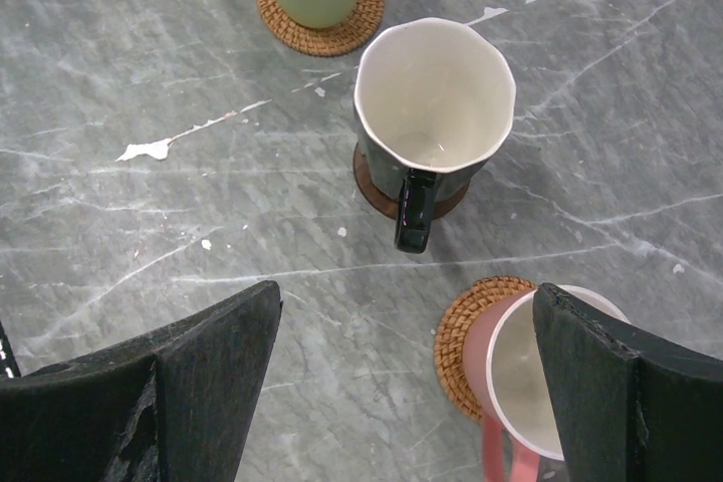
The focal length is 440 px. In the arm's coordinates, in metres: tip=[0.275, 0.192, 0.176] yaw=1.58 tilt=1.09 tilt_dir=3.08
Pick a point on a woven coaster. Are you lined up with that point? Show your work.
Woven coaster: at (493, 288)
Going straight down, the gripper lands at: (387, 315)
Gap right in the image: about 0.077 m
Gap up in the image: about 0.019 m
Image right, in the arm's axes = (cos(yaw), sin(yaw)) = (cos(1.58), sin(1.58)) = (-0.009, 1.000)
Image up, in the arm's axes = (-sin(yaw), cos(yaw)) = (-1.000, -0.009)
Move = gap right * image right + gap up * image up = 0.077 * (-0.009, 1.000) + 0.019 * (-1.000, -0.009) = (-0.020, 0.077) m
New position = tip + move = (0.275, 0.192) + (-0.020, 0.077) = (0.255, 0.269) m
Distance to move = sqrt((-0.020)^2 + 0.077^2) = 0.080 m
Lined up (within 0.02 m)? 0.080 >= 0.02, so no
